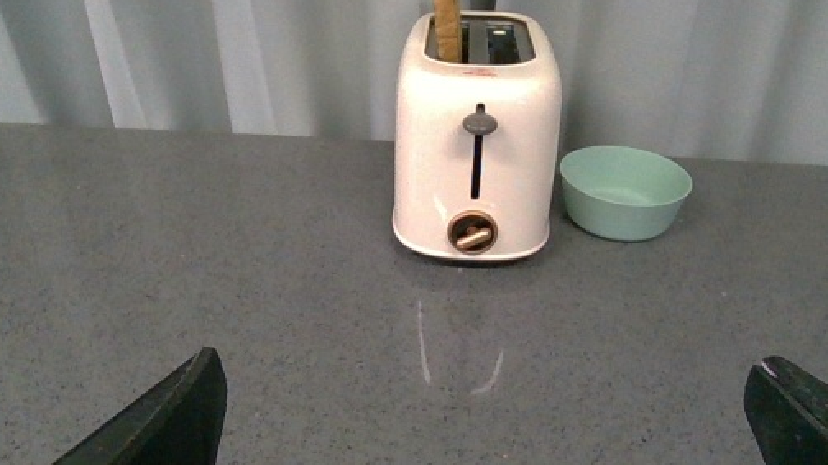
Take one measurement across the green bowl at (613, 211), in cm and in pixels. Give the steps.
Physical size ≈ 11.4 cm
Opposite edges: (564, 193), (689, 193)
Size in pixels = 689 - 564 = 125 px
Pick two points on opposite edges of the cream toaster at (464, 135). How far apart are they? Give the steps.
Physical size ≈ 12.4 cm
Opposite edges: (397, 132), (557, 140)
Size in pixels = √((557 - 397)² + (140 - 132)²) = 160 px
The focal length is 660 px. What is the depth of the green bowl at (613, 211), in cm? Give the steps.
Distance from the camera = focal length × physical size / size in pixels = 660 × 11.4 / 125 = 60.2 cm
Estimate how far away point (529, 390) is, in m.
0.436
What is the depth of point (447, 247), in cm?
53.1
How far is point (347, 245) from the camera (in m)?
0.585
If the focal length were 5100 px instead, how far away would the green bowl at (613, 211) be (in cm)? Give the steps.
Distance from the camera = focal length × physical size / size in pixels = 5100 × 11.4 / 125 = 465.1 cm
